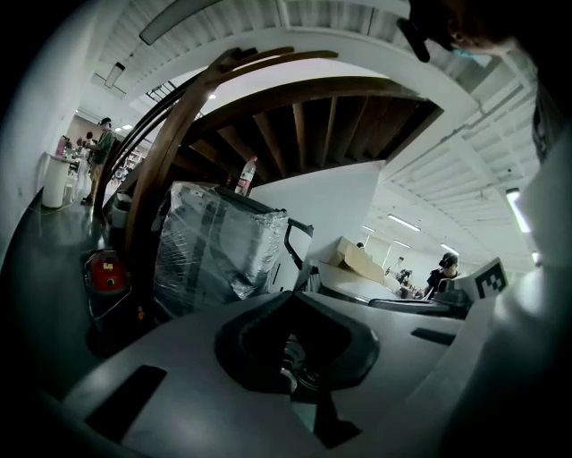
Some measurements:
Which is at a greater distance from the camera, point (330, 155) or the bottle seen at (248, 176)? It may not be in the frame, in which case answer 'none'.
Point (330, 155)
